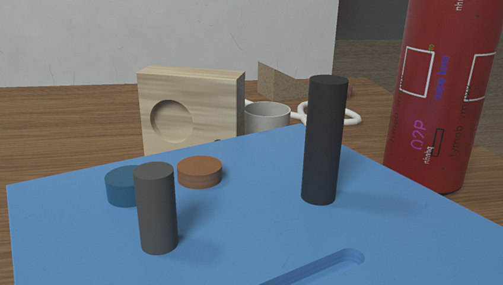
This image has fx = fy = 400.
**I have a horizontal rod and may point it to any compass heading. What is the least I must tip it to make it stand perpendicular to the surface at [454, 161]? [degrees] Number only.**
0

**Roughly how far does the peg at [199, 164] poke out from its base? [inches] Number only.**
0.3

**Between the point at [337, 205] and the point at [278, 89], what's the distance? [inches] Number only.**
10.4

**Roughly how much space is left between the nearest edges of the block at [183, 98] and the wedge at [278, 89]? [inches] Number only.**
5.8

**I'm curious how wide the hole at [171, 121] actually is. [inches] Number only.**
1.3

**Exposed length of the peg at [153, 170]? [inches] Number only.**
1.3

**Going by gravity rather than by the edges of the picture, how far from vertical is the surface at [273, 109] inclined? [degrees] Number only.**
1

